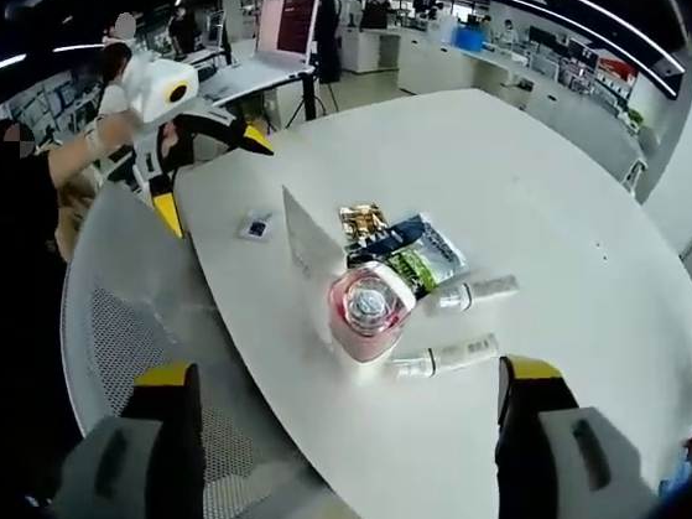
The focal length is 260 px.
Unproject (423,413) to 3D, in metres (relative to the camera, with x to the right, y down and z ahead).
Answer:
(0.079, 0.159, 0.227)

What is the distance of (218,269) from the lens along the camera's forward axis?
330 mm

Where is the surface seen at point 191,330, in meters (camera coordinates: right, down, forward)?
(-0.195, 0.091, 0.280)

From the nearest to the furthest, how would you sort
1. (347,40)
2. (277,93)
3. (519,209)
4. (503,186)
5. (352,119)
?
(519,209) < (503,186) < (352,119) < (277,93) < (347,40)

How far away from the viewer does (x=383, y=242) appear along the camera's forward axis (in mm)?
353

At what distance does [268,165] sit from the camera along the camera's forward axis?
1.531 feet

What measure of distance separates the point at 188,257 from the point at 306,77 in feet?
1.505

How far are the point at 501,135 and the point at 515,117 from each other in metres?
0.264

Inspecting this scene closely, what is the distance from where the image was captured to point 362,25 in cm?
233.0

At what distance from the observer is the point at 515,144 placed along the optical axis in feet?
1.810

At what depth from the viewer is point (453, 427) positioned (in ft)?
0.701

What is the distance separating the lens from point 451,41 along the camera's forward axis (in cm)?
182.2

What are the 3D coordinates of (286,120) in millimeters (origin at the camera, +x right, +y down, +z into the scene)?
(-492, -1129, 1877)

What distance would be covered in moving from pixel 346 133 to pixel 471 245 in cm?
37.2

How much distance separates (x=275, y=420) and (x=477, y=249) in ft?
1.126

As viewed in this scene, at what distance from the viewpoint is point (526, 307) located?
11.37 inches

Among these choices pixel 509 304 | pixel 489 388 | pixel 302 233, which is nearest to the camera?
pixel 302 233

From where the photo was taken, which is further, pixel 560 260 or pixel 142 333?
pixel 560 260

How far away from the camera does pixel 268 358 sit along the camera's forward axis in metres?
0.263

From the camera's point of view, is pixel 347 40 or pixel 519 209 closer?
pixel 519 209

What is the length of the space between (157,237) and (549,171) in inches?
32.89

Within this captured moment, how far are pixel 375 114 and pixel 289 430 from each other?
0.683m

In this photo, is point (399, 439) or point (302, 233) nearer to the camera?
point (302, 233)
